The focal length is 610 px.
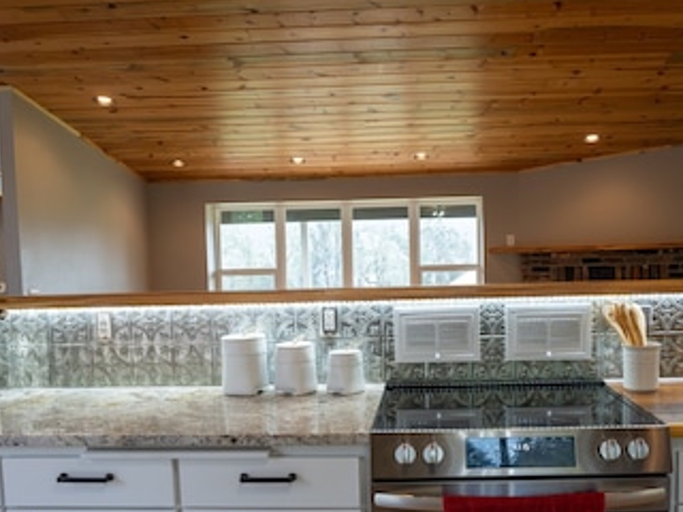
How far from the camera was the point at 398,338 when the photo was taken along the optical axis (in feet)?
6.78

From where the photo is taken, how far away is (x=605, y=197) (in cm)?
617

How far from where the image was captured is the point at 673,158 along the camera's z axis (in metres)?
5.96

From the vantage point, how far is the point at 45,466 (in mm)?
1609

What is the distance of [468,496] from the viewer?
4.59 ft

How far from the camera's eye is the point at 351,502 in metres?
1.49

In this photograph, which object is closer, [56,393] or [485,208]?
[56,393]

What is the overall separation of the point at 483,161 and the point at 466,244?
1.05m

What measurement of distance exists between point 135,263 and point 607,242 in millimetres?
5119

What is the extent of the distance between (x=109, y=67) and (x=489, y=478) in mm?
3981

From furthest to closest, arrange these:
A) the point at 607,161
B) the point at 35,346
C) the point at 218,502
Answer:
the point at 607,161 → the point at 35,346 → the point at 218,502

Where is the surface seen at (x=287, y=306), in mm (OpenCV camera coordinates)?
(-181, 183, 2154)

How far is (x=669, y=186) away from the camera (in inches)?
235

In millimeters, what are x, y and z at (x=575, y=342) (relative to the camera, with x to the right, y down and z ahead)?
(805, 297, 1991)

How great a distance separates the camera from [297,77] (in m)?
4.46

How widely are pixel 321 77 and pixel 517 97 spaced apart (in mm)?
1527

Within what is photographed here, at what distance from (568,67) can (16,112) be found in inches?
161

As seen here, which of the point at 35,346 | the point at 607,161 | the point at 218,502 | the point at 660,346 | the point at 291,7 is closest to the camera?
the point at 218,502

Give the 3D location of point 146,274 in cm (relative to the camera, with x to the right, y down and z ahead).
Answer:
(-221, 24, 728)

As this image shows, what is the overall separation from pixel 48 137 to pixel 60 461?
441 centimetres

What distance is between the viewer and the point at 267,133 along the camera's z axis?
219 inches

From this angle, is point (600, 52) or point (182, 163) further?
point (182, 163)

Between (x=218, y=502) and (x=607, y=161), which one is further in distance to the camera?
(x=607, y=161)
